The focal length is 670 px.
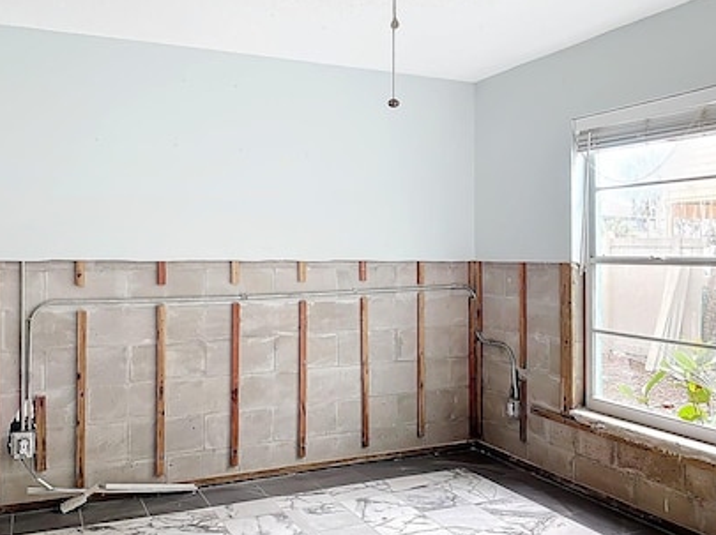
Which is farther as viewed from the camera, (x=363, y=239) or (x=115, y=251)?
(x=363, y=239)

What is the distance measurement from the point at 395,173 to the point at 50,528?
313 centimetres

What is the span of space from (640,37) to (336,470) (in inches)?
130

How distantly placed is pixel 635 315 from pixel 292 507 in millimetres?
2322

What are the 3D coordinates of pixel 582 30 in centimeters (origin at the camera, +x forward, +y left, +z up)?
(400, -132, 139)

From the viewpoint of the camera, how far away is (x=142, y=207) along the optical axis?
411cm

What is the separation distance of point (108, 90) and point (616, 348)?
346 centimetres

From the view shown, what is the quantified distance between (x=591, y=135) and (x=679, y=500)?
2.13 m

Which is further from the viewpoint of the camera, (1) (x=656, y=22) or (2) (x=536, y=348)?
(2) (x=536, y=348)

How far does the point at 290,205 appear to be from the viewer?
179 inches

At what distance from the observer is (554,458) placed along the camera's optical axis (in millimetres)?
4463

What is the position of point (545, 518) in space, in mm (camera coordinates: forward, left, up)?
(3824, -1045, -1403)

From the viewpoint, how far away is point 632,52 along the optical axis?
12.7 feet

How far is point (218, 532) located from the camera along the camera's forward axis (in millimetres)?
3575

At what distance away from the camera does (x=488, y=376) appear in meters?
5.08

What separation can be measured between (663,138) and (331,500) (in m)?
2.81

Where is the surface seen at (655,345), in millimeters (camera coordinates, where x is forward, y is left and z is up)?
(3923, -1696, -444)

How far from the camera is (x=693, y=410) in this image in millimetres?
3669

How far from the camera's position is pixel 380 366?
487 cm

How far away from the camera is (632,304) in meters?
4.09

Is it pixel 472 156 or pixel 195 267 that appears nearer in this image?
pixel 195 267
